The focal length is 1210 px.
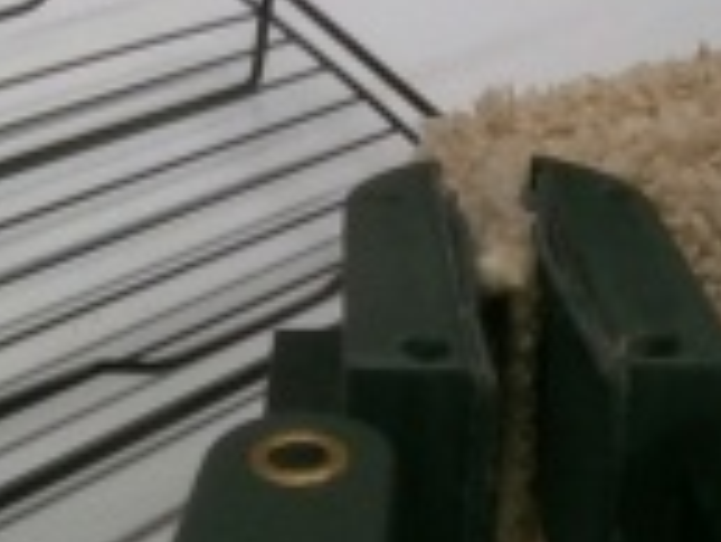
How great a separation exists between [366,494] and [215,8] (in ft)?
1.322

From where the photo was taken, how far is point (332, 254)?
14.42 inches

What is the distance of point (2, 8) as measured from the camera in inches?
16.77

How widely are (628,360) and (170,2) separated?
0.398 meters

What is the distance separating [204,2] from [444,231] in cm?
37.7

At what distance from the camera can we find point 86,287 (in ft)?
1.112

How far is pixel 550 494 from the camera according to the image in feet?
0.288

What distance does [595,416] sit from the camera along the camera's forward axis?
78mm

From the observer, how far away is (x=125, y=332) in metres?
0.330

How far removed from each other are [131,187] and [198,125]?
3.8 centimetres

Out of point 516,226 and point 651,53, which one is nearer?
point 516,226

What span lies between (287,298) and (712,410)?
27.8cm

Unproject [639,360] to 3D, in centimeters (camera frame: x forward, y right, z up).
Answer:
(7.4, 1.7, -0.5)

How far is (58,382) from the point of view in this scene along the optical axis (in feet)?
1.030

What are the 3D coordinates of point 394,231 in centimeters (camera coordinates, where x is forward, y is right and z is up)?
(9.4, 0.3, 0.3)

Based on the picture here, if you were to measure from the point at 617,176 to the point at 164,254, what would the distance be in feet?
0.865

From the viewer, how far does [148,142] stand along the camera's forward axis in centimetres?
38.8

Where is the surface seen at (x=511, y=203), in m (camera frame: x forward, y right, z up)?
(0.099, 0.012, 0.006)

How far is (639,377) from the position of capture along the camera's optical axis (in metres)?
0.074

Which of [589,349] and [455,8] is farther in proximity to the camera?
[455,8]
